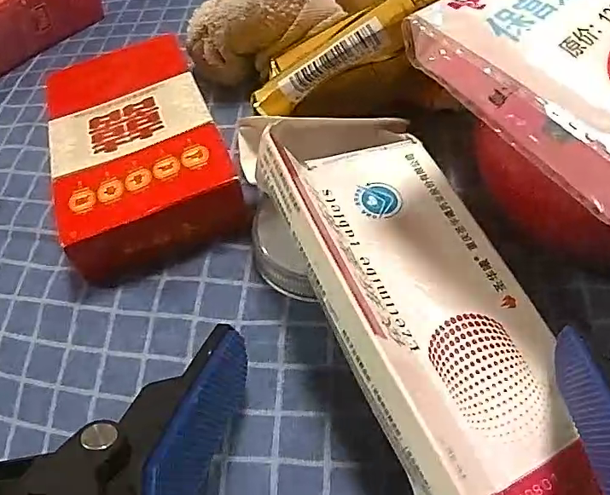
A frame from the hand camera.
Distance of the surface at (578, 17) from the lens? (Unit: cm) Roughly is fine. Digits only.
9

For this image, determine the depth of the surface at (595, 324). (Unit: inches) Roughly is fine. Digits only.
5

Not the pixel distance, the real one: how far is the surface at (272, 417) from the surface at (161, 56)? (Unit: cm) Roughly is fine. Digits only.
13

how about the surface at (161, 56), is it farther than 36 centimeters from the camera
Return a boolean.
false

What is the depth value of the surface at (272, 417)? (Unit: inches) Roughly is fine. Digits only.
5

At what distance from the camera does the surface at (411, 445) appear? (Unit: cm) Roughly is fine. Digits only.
10

